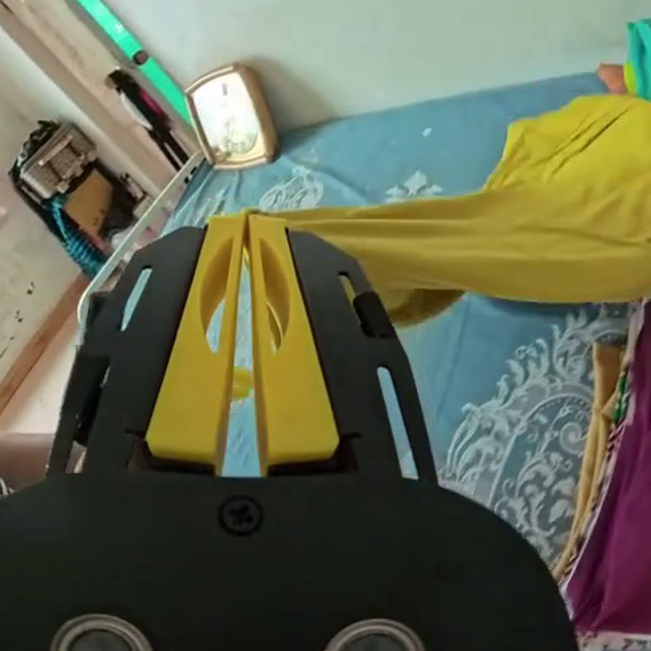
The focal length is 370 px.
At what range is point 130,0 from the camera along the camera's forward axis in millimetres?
828

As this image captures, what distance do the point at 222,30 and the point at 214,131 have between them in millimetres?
412

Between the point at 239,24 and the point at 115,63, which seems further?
the point at 115,63

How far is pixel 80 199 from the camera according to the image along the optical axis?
2123mm

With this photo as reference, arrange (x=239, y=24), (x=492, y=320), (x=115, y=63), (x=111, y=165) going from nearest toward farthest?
(x=492, y=320) → (x=239, y=24) → (x=115, y=63) → (x=111, y=165)

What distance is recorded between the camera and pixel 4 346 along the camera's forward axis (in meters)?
2.500

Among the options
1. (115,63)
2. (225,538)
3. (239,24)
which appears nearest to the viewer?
(225,538)

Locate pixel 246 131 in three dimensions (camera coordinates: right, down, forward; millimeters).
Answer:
(-257, -656, 1136)

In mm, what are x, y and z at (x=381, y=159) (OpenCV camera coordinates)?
(149, -394, 856)

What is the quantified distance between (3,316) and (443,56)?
351.4 cm

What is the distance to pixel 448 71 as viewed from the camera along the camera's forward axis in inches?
30.33

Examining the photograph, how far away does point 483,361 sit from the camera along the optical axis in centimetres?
52.8

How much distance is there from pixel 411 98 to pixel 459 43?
225mm

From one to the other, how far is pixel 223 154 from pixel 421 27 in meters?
0.874

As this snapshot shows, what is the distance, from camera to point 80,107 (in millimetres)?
1645

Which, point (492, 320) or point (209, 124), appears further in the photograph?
point (209, 124)

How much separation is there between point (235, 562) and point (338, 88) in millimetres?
1157

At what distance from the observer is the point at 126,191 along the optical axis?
2305mm

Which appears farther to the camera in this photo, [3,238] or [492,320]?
[3,238]

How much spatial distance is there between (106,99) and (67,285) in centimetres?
187.6

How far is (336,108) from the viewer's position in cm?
103.2

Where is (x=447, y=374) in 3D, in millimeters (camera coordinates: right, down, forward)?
(177, 76, 546)

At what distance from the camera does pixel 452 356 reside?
555mm
